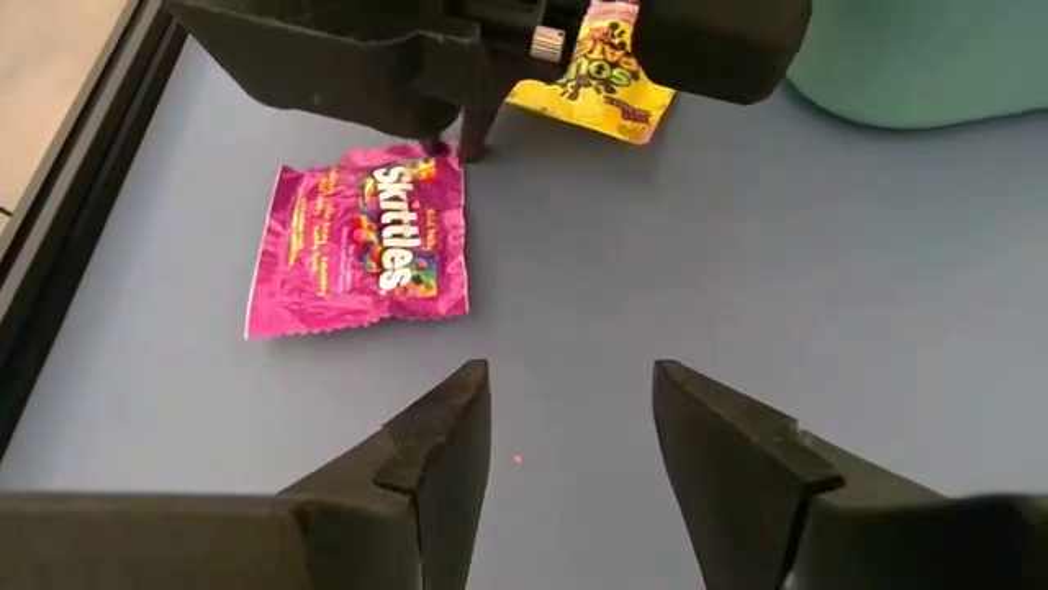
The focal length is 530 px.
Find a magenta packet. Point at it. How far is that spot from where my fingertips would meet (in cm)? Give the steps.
Where the fingertips would meet: at (577, 393), depth ≈ 11.0 cm
Magenta packet: at (362, 251), depth ≈ 19.1 cm
Forward = object depth − fingertip depth = 19.1 − 11.0 = 8.1 cm
Right of the fingertips ≈ -7.0 cm
Down from the fingertips ≈ -3.7 cm
Straight-line distance = √(forward² + right² + down²) = √(8.1² + (-7.0)² + (-3.7)²) = 11.3 cm
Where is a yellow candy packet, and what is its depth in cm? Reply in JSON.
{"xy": [606, 97], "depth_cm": 20.1}
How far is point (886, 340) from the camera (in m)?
0.158
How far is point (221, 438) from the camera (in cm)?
17.2
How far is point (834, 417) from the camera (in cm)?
15.0
